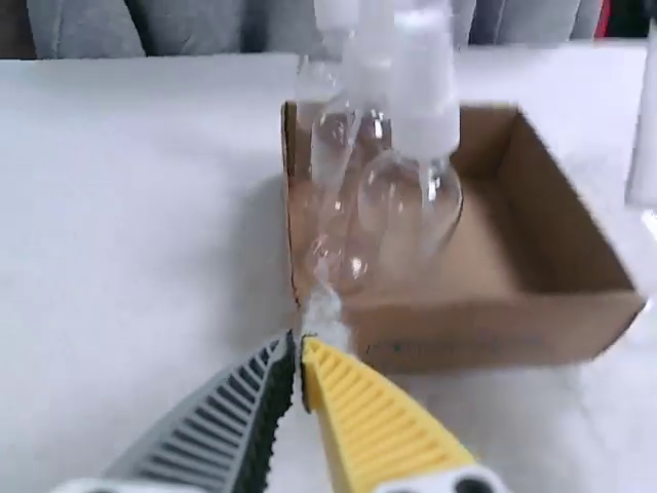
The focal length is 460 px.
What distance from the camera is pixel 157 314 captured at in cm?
29.4

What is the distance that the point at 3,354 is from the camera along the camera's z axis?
0.270m

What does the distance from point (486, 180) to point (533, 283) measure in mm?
108

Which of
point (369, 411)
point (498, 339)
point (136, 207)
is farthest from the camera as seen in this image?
point (136, 207)

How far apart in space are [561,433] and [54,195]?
0.387 meters

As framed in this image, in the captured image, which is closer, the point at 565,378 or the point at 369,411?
the point at 369,411

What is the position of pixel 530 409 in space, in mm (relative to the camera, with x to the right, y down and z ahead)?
(113, 91, 264)

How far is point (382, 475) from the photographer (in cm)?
8.2

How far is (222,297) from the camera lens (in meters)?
0.304

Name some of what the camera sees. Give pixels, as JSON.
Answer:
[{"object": "small pale scrap", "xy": [323, 308]}]

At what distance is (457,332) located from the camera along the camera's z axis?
25.1 centimetres

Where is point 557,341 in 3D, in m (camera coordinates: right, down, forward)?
(0.128, 0.053, 0.262)

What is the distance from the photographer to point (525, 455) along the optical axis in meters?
0.248

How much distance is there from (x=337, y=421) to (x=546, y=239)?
26.9cm

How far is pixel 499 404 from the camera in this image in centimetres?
26.5

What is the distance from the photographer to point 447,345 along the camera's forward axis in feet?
0.851

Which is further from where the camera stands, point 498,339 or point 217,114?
point 217,114

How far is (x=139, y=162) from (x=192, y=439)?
1.143 ft
